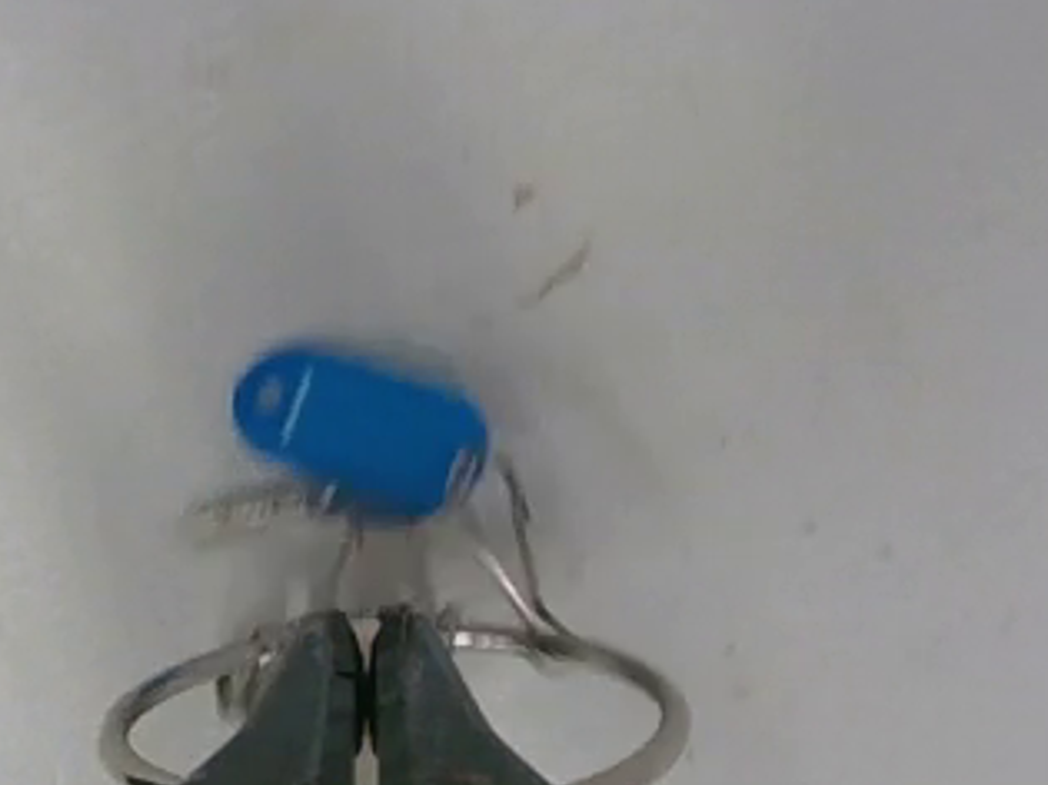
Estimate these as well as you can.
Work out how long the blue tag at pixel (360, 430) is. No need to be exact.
Around 48 millimetres
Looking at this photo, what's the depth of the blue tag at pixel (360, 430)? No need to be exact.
Around 263 millimetres
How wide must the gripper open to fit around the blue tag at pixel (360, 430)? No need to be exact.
Around 28 millimetres
